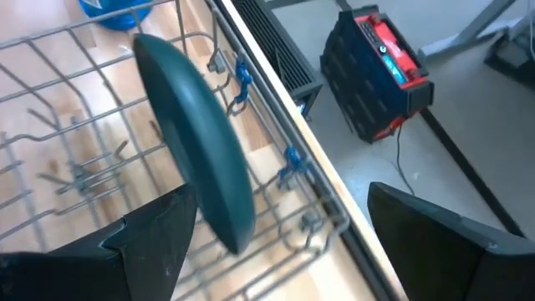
remaining stroke from the gripper tips to the plate at pixel (x=201, y=150) (centimeters) ... 5.0
sideways alignment to the plate at pixel (x=201, y=150) (centimeters; positive means right) ... -4.8
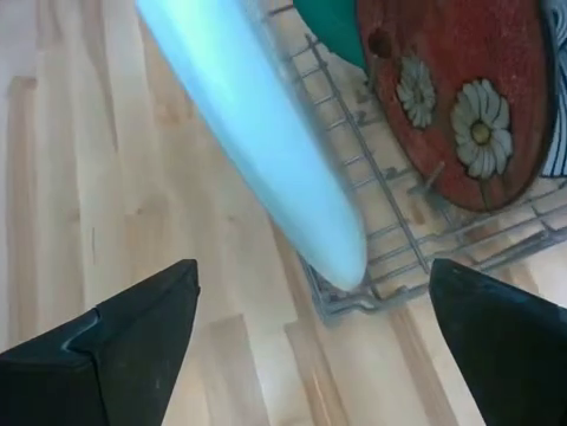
remaining stroke from the gripper tips to the pale plate at pixel (x=259, y=142) (centimeters) ... 2.0
sideways alignment to the red flowered plate at pixel (x=458, y=108) (centimeters; use signs: + is right) ... +9.8
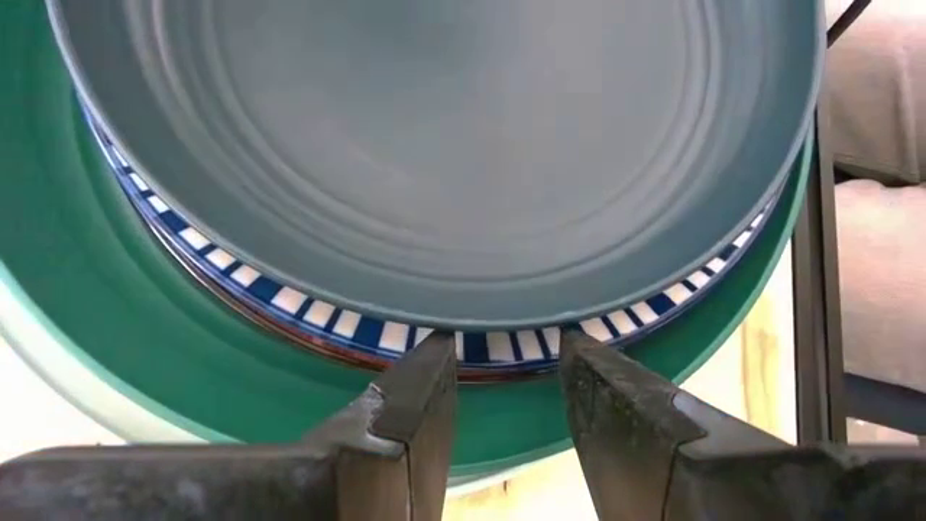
remaining stroke from the gripper tips to the larger green plate at pixel (x=172, y=348) (centimeters) ... 0.9
sideways alignment to the blue-striped white plate at pixel (x=492, y=345) (centimeters; count right as positive) ... -0.4
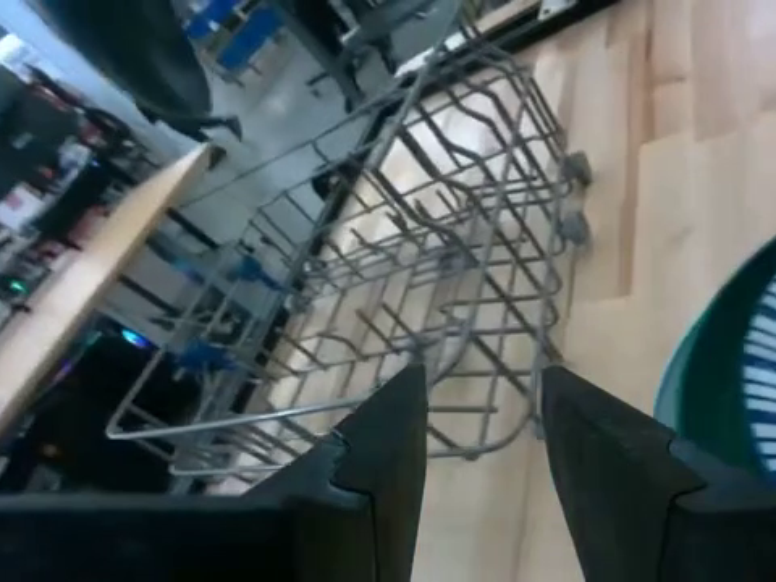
remaining stroke from the gripper tips to the rack at pixel (x=403, y=275) (centimeters) ... 40.4
sideways alignment to the rack at pixel (x=403, y=275) (centimeters; count right as positive) ... -4.6
